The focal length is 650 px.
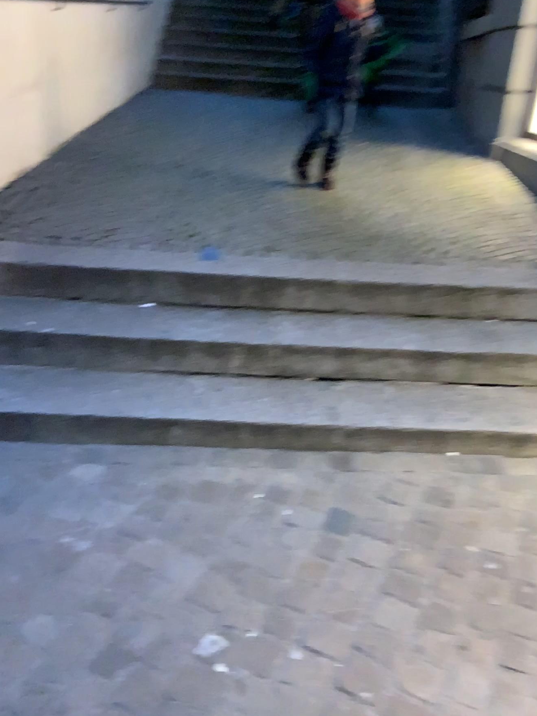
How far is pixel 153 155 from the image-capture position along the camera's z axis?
13.8ft

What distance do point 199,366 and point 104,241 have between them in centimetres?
81

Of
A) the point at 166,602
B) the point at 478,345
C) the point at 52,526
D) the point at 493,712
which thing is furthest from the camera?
the point at 478,345

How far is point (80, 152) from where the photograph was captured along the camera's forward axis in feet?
13.5

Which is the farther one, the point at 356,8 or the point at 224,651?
the point at 356,8

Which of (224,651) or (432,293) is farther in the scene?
(432,293)

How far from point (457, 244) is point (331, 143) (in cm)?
121

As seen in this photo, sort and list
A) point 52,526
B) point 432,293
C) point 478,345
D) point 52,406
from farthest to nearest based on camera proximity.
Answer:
point 432,293 > point 478,345 > point 52,406 > point 52,526

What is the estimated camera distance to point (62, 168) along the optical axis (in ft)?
12.3

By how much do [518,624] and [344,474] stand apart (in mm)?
666

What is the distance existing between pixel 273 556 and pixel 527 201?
2865 mm

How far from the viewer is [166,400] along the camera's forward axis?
217cm

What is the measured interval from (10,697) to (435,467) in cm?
136

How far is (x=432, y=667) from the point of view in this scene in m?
1.43

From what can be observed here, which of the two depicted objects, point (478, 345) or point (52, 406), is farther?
point (478, 345)

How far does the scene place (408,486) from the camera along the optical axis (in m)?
2.01

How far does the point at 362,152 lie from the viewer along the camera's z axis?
15.3 ft

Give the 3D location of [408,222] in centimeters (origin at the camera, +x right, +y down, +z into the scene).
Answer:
(70, -68, 327)

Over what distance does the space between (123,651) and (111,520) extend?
451 millimetres

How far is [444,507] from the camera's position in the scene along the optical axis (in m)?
1.92

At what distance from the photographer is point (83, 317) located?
2314 millimetres

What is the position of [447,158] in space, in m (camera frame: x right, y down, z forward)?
(1.27, -1.41, 4.62)

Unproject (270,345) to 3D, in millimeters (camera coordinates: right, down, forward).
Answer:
(7, -45, 2352)
